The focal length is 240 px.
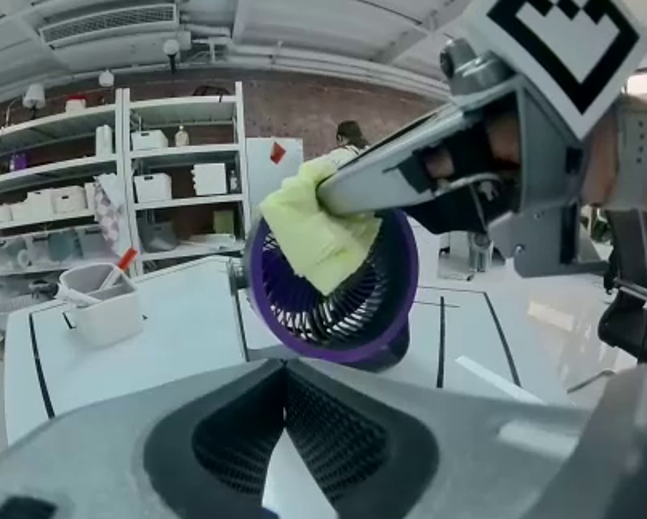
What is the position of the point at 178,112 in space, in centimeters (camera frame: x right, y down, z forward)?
(-127.6, -132.6, 170.8)

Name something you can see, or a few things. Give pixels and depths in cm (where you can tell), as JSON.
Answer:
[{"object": "cloth", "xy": [313, 221], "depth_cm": 16.6}, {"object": "fan", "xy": [340, 303]}, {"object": "white bin", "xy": [100, 309], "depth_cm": 23.0}]

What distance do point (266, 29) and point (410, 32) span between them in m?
1.67

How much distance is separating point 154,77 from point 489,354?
3201 millimetres

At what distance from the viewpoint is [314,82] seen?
2576 mm

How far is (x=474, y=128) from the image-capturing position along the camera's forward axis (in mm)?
109

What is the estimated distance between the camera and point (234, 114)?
6.207 feet

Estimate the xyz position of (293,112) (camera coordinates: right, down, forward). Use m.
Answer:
(-0.311, -1.735, 2.557)

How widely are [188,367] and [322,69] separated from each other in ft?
10.39

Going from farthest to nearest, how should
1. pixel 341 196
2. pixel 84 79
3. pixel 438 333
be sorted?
pixel 84 79 > pixel 438 333 > pixel 341 196

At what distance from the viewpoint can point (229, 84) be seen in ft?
7.05

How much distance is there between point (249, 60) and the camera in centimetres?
196.9

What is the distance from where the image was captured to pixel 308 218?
0.17 metres

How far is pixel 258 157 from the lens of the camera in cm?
190.1

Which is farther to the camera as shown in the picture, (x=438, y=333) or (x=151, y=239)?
(x=151, y=239)

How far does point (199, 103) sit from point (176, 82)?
0.85 m

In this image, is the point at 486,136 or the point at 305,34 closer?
the point at 486,136

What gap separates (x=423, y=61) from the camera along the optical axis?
279.2 centimetres
